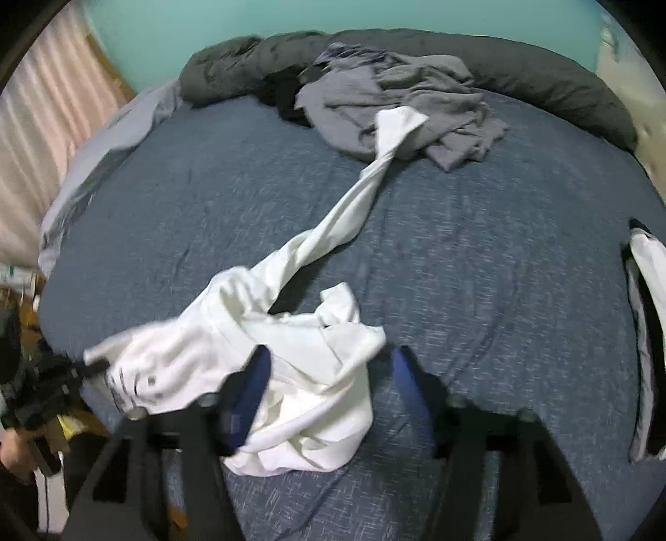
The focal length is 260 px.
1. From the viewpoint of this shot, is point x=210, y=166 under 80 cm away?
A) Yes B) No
A
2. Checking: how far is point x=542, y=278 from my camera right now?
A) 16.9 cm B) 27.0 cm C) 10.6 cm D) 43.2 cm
B
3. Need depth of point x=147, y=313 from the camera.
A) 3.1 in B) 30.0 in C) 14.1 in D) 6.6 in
C
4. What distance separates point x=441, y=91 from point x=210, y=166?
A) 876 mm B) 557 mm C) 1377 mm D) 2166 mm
B
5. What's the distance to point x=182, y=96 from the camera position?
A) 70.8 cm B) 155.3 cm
A
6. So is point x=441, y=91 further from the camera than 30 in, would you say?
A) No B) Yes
A
